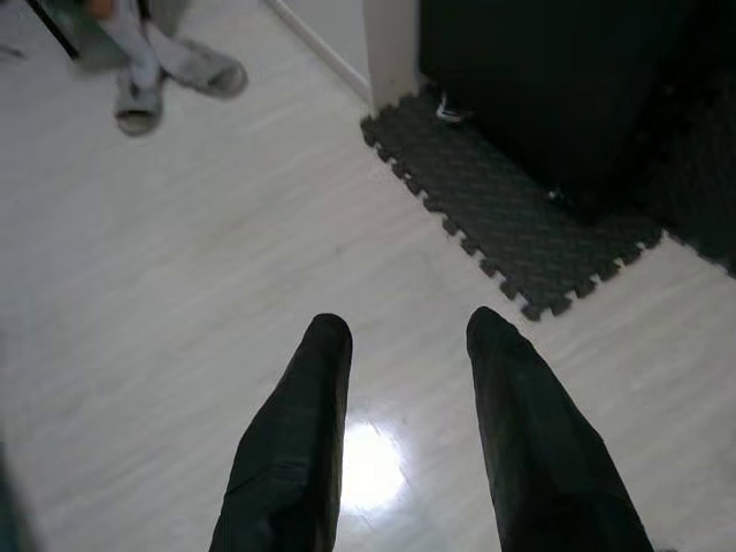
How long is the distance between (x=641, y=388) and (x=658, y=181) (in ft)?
1.17

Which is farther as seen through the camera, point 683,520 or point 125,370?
point 125,370

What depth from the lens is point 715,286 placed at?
79.8 cm

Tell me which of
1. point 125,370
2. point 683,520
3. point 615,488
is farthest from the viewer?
point 125,370

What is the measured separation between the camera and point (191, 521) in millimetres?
680

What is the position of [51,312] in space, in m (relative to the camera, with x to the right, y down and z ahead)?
(-0.603, 0.072, 0.877)

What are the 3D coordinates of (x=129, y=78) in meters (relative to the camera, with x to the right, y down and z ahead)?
(-0.568, -0.457, 1.092)

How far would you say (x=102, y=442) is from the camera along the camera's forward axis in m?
0.77

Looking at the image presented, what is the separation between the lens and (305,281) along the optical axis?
2.769ft

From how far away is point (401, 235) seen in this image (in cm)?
86.8

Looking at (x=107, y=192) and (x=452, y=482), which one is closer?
(x=452, y=482)

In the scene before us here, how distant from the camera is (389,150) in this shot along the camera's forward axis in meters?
0.94

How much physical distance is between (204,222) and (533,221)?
0.63 m

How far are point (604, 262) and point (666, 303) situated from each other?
119 millimetres

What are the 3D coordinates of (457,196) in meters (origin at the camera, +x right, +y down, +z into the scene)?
(0.159, -0.146, 0.881)

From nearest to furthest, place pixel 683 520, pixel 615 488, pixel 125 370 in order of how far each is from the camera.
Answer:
pixel 615 488
pixel 683 520
pixel 125 370

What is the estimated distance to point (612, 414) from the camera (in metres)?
0.69

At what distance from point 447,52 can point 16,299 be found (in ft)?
3.09

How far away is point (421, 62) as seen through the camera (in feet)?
3.10

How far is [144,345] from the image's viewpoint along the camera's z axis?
0.83 m

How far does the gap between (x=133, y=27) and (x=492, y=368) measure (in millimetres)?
1255

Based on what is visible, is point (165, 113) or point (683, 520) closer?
point (683, 520)

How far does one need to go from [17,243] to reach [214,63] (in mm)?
575
